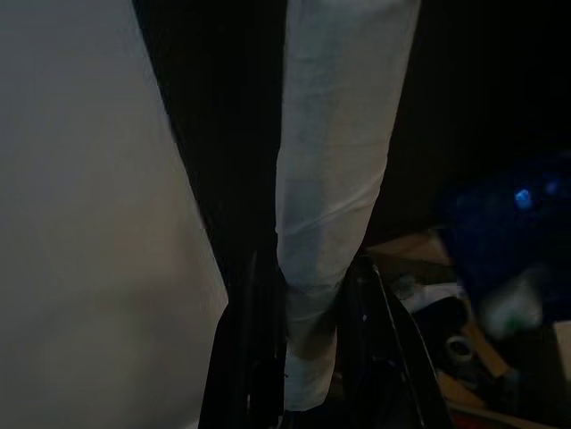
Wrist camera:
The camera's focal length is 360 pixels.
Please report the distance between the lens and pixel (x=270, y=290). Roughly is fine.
7 centimetres.
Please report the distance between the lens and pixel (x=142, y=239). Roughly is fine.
41 centimetres.
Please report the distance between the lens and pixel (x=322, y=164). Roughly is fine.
6 centimetres.
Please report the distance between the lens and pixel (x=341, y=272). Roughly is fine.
8 centimetres.
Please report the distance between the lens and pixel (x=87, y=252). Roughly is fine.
38 centimetres.
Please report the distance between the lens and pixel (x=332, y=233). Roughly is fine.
7 centimetres.
